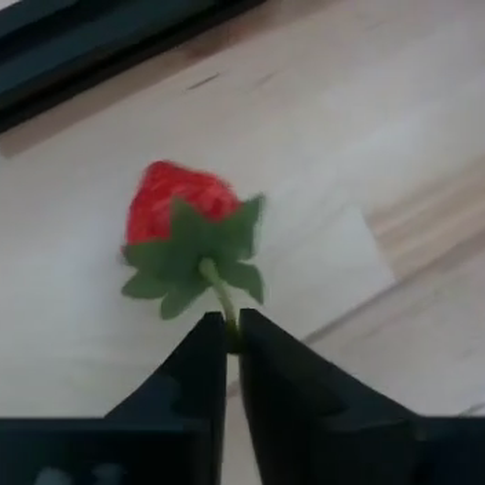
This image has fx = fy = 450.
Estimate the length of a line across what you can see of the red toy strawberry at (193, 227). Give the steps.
Actual size ≈ 3.6 cm
Endpoints: (192, 304), (195, 170)
Size in pixels = sqrt((195 - 192)^2 + (304 - 170)^2) = 134 px
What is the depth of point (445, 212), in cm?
13.6
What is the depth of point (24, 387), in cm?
12.3
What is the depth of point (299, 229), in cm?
13.2
